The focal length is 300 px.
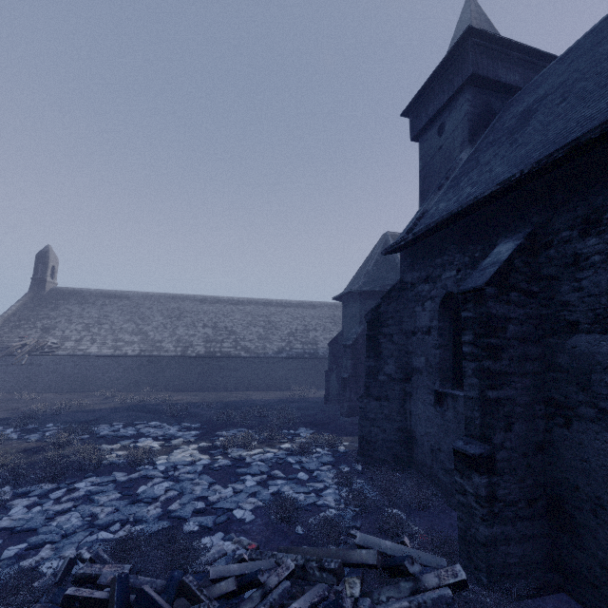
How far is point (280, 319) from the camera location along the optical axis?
32.2 m

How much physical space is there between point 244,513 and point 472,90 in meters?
15.7

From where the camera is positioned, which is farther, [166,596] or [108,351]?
[108,351]

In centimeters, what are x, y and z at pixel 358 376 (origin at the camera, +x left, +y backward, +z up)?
(-316, -1761, -421)

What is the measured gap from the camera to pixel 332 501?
7613 mm

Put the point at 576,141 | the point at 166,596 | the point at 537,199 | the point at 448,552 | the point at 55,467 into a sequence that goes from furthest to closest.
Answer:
1. the point at 55,467
2. the point at 537,199
3. the point at 448,552
4. the point at 576,141
5. the point at 166,596

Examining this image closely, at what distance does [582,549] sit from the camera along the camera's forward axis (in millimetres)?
4766

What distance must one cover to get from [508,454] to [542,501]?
1.01 metres

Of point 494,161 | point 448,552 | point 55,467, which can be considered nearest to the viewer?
point 448,552

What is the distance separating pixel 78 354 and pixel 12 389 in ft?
15.9

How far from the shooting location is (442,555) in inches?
222

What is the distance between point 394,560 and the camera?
15.6 ft

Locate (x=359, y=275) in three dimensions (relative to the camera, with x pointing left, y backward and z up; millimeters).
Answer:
(-3693, -20203, 1926)

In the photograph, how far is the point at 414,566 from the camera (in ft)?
14.7

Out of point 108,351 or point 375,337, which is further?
point 108,351

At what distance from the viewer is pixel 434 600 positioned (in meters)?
4.11

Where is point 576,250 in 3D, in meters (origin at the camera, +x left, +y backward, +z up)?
(-4.57, -5.11, 0.90)

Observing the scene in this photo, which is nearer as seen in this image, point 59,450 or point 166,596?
point 166,596

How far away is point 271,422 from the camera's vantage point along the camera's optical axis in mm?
14758

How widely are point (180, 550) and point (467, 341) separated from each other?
654 cm

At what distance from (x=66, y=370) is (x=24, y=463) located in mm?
16874

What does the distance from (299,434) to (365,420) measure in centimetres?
446

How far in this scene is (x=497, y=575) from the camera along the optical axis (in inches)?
188
